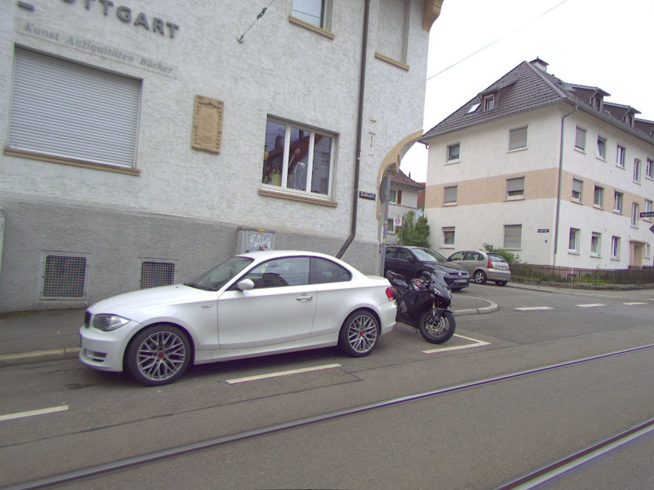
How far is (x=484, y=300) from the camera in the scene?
420 inches

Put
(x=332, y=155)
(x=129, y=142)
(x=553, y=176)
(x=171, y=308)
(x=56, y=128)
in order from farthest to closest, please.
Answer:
(x=553, y=176) > (x=332, y=155) > (x=129, y=142) > (x=56, y=128) > (x=171, y=308)

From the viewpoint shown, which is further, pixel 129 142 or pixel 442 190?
pixel 442 190

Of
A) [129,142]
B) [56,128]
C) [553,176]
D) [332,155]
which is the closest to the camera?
[56,128]

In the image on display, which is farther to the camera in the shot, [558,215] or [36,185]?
[558,215]

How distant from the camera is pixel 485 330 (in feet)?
24.4

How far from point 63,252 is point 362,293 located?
5327 millimetres

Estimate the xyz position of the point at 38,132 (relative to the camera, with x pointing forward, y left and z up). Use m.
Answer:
(6.80, 5.05, 1.90)

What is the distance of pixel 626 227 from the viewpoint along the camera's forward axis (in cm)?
2843

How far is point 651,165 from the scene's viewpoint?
30.5 metres

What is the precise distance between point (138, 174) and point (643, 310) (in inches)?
521

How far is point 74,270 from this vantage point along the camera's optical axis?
284 inches

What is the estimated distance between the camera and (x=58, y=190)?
685 centimetres

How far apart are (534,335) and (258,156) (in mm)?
6463

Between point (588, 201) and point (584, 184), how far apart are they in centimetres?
106

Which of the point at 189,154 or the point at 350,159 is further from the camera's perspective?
the point at 350,159

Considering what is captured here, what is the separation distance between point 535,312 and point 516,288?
6012mm

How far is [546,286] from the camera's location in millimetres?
17541

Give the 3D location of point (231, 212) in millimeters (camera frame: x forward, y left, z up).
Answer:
(8639, 2067, 682)

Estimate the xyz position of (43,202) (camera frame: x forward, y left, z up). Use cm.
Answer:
(667, 488, 70)

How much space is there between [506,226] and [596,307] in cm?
1438

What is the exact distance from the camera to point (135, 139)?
757 cm

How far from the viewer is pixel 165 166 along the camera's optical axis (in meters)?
7.86
